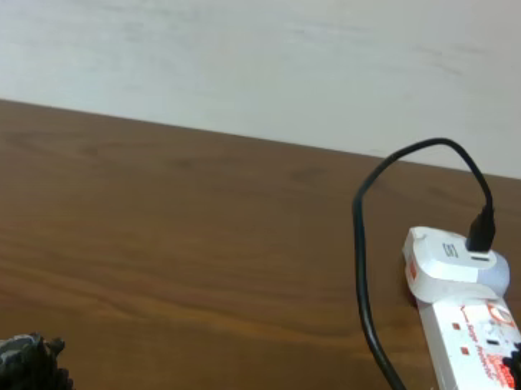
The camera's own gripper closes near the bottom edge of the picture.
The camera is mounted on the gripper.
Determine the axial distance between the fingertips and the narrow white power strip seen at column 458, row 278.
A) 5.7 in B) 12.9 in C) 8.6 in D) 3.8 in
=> C)
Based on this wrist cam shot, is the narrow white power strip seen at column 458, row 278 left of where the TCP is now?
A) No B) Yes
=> A)
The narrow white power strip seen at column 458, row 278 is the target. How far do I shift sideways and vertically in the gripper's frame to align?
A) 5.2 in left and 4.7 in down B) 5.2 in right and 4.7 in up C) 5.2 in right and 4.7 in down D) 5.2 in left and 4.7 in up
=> C)
